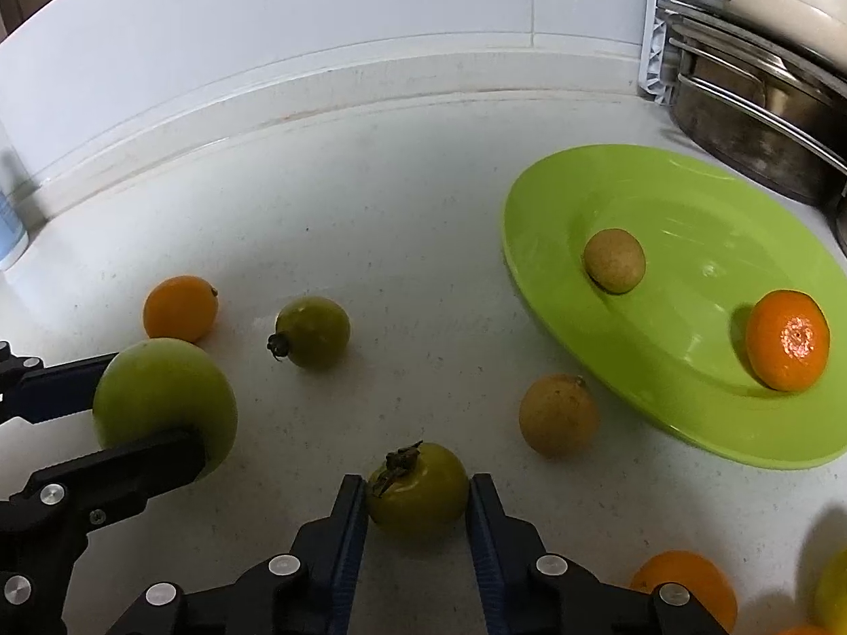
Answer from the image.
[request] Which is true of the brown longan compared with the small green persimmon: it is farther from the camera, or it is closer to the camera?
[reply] farther
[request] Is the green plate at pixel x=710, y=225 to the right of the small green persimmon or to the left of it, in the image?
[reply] right
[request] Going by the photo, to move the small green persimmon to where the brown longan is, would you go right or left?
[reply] right
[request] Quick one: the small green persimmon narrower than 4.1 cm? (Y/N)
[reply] Y
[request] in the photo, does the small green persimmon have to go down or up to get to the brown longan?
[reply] up
